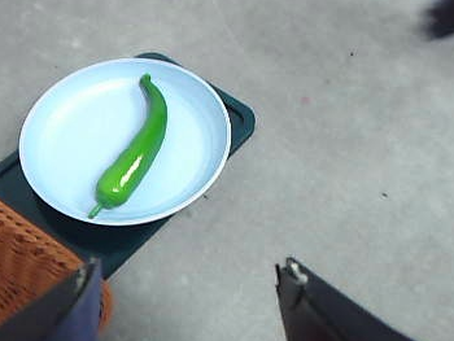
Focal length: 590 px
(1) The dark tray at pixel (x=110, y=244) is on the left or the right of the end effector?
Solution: For the dark tray at pixel (x=110, y=244), it's left.
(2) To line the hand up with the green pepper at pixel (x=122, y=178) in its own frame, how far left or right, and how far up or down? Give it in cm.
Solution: Shift 6.2 cm left and 12.9 cm down.
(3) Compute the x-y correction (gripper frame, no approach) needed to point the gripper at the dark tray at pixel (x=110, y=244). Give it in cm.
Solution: Move 7.0 cm left and 17.7 cm down.
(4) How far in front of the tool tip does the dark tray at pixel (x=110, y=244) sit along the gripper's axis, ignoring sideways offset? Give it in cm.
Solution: About 34.0 cm along the axis.
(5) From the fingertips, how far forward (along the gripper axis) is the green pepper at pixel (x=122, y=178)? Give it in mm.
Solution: About 376 mm, forward only.
